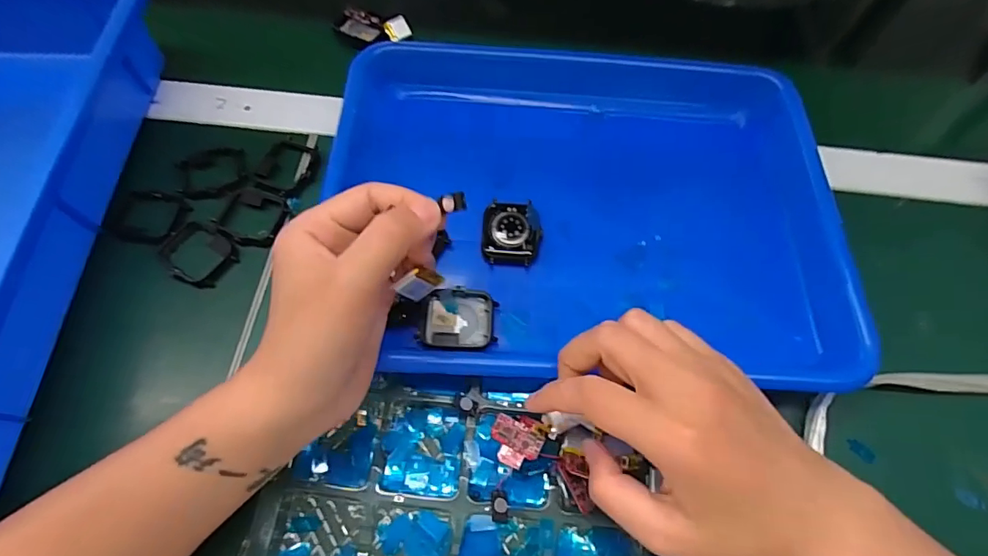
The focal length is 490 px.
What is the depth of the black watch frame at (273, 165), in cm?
35.7
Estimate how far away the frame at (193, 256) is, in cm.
32.4
